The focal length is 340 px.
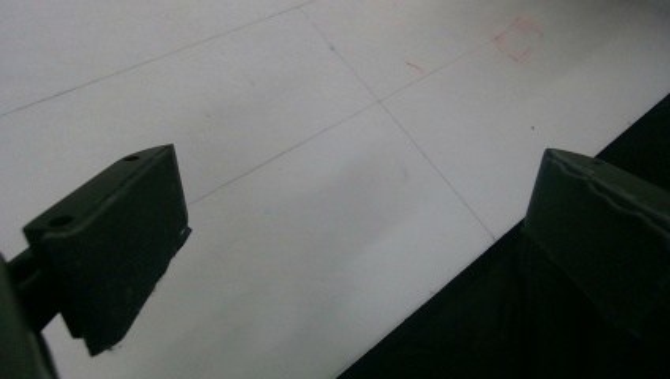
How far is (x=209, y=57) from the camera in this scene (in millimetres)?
207

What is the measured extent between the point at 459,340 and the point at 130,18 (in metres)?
0.263

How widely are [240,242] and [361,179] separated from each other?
72 mm

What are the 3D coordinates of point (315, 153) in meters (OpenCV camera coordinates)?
(-0.010, -0.020, 0.192)

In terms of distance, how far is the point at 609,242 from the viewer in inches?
2.58

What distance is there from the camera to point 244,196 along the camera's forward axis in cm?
17.5

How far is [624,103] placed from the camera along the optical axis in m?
0.251

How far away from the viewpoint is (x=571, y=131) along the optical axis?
0.758 feet

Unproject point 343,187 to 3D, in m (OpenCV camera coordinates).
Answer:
(0.006, -0.001, 0.187)

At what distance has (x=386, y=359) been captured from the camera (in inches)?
6.20

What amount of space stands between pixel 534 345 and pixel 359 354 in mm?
93

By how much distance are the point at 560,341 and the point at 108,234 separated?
0.681ft

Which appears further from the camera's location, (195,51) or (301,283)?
(195,51)

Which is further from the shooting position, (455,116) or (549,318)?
(455,116)

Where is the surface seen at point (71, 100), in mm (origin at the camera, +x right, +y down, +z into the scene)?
(-140, -47, 181)

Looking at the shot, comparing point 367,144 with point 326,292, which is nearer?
point 326,292

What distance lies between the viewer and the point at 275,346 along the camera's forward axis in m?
0.150

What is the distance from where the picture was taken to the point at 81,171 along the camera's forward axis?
0.546ft

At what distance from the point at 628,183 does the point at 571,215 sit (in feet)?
0.038

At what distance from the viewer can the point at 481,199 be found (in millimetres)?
198

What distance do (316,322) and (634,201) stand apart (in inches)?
5.05
